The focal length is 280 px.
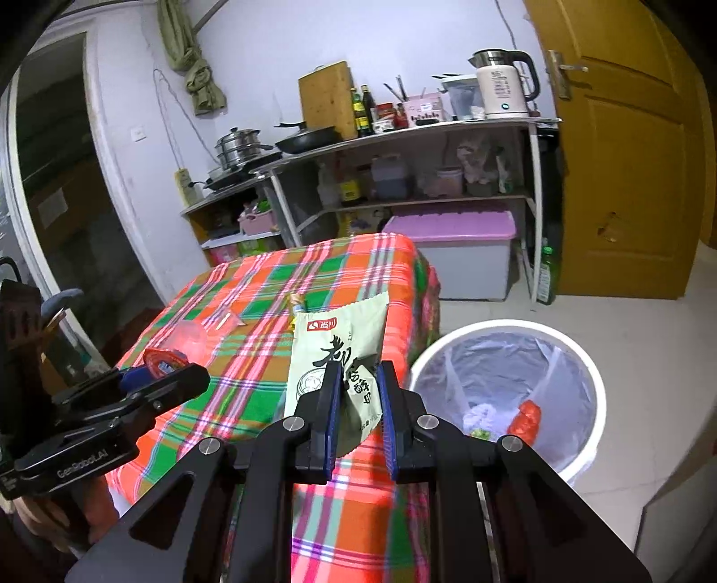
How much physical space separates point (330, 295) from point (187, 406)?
27.0cm

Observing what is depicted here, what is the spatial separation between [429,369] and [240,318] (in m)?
0.312

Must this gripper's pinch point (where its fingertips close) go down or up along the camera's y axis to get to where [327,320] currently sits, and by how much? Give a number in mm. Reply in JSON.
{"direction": "up", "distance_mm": 26}

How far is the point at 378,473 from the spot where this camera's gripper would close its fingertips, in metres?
0.120

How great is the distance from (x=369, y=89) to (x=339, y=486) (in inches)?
56.98

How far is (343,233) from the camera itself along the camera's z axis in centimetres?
145.9

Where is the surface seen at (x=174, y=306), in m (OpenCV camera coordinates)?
(-0.460, 0.012, 0.590)

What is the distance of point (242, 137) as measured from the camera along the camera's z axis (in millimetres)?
1137

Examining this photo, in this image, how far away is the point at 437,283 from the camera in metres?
0.570

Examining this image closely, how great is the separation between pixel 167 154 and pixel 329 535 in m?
1.779

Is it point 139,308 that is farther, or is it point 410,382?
point 139,308

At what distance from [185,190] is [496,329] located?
64.37 inches

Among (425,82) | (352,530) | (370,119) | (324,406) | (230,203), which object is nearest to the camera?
(324,406)

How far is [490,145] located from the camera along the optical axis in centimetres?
90.5

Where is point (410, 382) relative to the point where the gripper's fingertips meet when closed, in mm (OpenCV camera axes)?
(61, 57, 176)

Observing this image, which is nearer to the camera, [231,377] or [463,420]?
[231,377]

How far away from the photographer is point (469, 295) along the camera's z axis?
1.078 metres

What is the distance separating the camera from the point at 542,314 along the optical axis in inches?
35.95

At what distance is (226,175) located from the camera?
44.54 inches

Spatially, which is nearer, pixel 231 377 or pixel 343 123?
pixel 231 377

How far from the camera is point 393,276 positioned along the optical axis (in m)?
0.423

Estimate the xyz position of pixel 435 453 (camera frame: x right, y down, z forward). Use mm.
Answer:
(22, 42, 66)

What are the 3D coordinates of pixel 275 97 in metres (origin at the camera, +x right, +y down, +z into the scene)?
(-0.467, -1.166, 1.216)

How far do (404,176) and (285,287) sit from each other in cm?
89.7

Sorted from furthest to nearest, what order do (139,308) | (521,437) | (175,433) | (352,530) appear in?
(139,308) > (521,437) > (175,433) > (352,530)

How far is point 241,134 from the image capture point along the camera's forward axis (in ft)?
3.709

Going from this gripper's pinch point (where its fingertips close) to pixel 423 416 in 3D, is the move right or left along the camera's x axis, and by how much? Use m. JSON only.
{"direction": "right", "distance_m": 0.020}
